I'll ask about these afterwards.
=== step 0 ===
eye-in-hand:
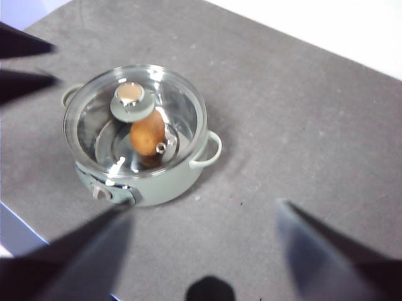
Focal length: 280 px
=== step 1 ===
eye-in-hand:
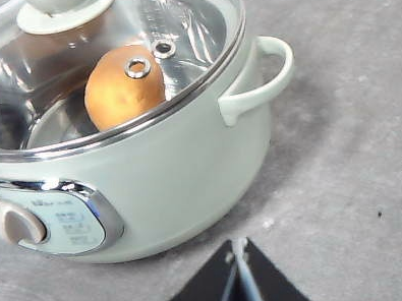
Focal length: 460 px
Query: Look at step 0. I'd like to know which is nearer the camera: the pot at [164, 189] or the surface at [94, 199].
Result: the pot at [164, 189]
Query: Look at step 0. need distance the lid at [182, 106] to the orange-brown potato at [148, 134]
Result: 9.0 cm
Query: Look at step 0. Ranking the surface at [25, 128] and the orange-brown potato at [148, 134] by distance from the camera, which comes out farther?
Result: the surface at [25, 128]
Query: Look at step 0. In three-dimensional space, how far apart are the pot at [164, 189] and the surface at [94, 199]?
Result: 16.5 cm
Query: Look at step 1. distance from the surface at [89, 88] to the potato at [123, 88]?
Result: 3.3 cm
